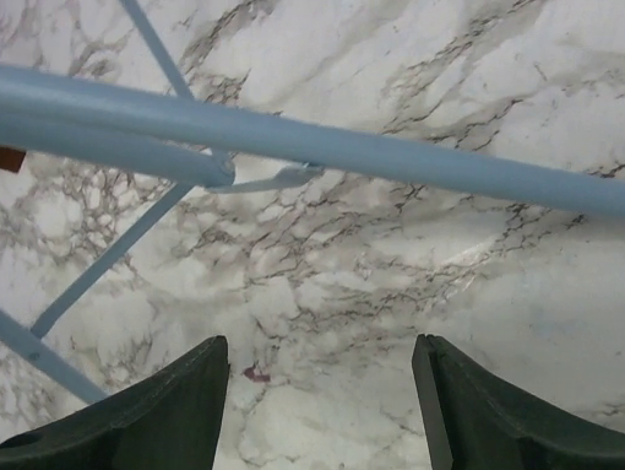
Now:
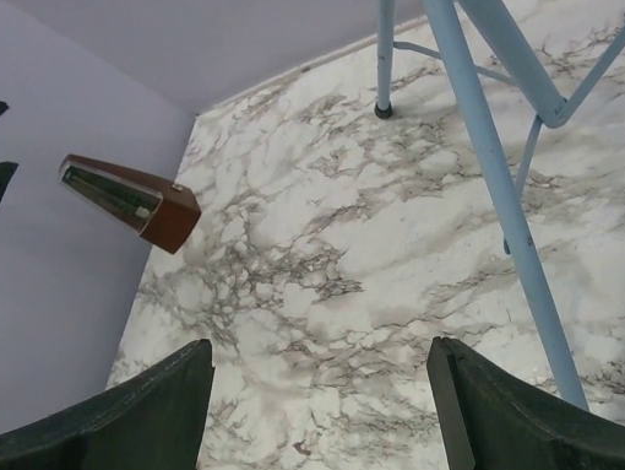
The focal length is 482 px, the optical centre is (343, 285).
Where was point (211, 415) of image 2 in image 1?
[123, 365]
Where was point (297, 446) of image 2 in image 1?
[248, 372]
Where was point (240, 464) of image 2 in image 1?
hidden
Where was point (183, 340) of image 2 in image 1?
[63, 280]
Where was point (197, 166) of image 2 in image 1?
[13, 42]
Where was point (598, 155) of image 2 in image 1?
out of view
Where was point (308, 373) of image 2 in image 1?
[237, 268]
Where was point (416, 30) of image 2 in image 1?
out of view
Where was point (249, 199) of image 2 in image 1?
[92, 59]
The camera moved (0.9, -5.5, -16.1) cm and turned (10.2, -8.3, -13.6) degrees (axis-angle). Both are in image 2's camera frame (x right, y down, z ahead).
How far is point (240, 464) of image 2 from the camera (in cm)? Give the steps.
Same point in image 1: hidden, so can't triangulate
Depth ~ 53.5 cm
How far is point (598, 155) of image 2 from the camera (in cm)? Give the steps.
Same point in image 1: out of view, so can't triangulate
Depth ~ 36.8 cm
